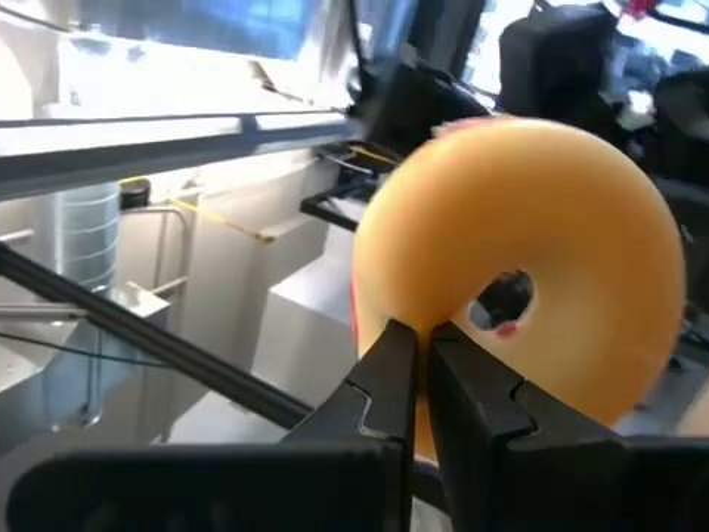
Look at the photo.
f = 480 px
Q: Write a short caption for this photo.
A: A black gripper holds up a tan ring-shaped toy donut in a cluttered indoor space.
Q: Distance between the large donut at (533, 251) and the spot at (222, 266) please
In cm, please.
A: 407 centimeters
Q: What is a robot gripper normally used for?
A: It is used to grasp and hold objects.
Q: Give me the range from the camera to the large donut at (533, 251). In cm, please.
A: 10 centimeters
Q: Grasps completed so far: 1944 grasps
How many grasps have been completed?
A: So far, 1944 grasps have been completed.
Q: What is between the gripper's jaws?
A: A tan toy donut
